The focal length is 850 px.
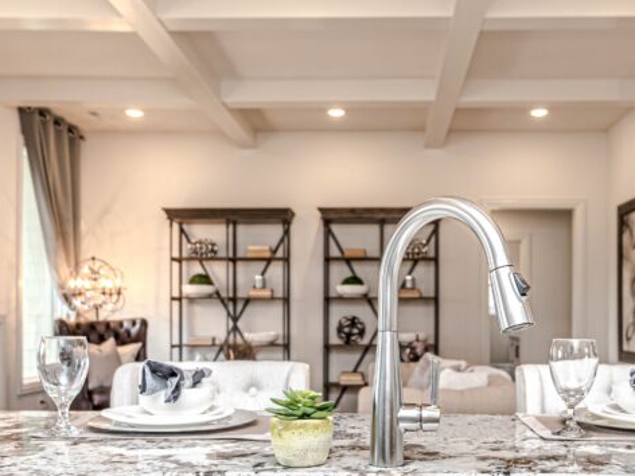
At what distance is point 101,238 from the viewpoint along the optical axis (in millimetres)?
7527

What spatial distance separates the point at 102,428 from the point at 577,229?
6.28 metres

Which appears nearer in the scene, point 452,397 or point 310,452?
point 310,452

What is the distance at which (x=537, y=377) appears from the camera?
1.99 metres

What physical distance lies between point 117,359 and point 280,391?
417cm

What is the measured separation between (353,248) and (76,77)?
2659 mm

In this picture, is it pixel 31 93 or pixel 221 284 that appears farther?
pixel 221 284

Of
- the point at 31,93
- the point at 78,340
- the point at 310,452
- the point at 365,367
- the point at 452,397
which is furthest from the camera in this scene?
the point at 365,367

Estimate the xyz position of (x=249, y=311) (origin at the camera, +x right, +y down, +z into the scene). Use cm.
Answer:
(-56, 62, 735)

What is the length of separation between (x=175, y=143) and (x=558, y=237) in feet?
11.9

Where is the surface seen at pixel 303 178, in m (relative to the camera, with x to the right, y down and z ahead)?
(-0.11, -0.52, 7.39)

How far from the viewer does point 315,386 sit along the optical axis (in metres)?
7.47

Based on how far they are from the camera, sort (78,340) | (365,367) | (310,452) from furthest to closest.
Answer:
1. (365,367)
2. (78,340)
3. (310,452)

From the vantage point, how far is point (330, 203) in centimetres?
734

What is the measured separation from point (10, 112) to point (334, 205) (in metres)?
2.63

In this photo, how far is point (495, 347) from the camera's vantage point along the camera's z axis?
8.07 metres

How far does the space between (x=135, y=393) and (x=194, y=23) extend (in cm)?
253

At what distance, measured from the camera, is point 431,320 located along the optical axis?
7195mm

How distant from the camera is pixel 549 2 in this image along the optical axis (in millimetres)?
3943

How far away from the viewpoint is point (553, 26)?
4.03 meters

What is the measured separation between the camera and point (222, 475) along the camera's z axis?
3.57 ft

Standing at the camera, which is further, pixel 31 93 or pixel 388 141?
pixel 388 141

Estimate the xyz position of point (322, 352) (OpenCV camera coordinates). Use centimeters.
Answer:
(5, 96, 720)
